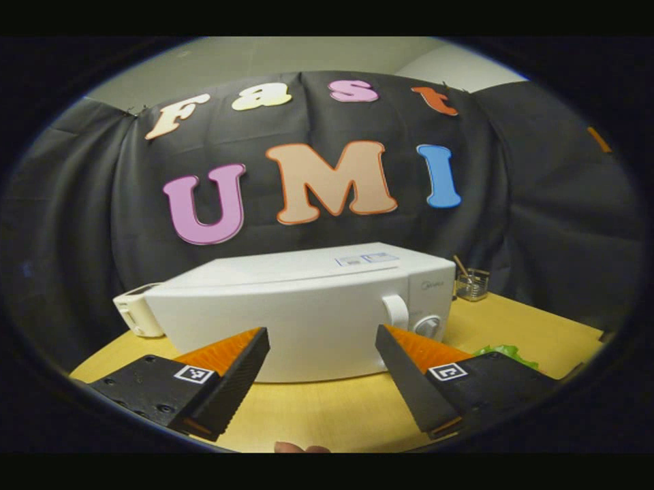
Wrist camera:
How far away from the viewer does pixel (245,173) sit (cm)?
55.8 cm
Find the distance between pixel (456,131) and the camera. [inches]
24.0 in
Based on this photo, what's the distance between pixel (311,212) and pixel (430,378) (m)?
0.552 m
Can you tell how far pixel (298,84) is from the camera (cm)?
54.4 cm
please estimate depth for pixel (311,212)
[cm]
58.9 cm
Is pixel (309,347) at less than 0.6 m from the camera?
yep
